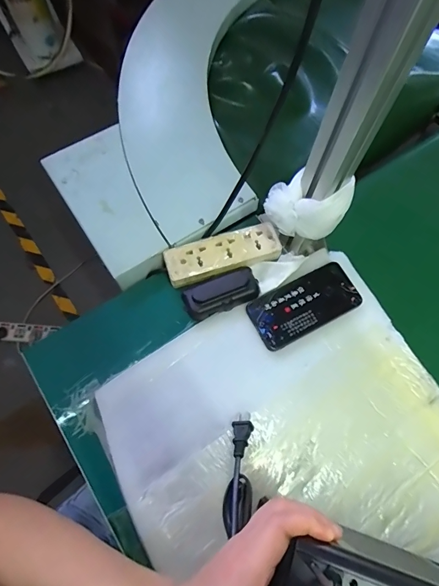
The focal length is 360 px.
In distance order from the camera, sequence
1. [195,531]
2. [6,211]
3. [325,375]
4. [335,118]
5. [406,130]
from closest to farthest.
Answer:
[335,118] → [195,531] → [325,375] → [406,130] → [6,211]

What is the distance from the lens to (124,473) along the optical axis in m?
0.447

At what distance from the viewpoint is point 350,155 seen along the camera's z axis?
1.177ft

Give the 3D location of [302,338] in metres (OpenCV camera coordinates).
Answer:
(0.114, 0.063, 0.500)

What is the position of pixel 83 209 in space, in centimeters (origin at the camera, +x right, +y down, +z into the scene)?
(-20.0, -12.4, 53.6)

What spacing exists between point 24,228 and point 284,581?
1564 millimetres

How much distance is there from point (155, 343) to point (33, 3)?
156.0 cm

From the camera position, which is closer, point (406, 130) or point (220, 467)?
point (220, 467)

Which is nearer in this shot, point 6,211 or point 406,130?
point 406,130

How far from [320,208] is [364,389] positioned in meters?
0.246

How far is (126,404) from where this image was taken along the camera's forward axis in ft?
1.554

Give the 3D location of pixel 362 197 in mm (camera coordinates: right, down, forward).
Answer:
(284, -189, 720)

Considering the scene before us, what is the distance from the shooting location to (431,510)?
1.432 ft

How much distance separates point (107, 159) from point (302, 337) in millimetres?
408

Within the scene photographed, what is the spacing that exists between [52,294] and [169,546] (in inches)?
45.36

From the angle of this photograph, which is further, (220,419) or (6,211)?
(6,211)

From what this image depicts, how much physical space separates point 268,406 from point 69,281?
1171 millimetres

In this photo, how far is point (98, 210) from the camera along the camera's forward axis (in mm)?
534

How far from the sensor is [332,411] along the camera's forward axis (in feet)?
1.558

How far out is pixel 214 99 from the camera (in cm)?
63.3

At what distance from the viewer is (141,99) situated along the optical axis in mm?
650

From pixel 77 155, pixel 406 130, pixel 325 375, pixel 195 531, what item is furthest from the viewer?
pixel 406 130

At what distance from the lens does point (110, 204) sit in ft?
1.788
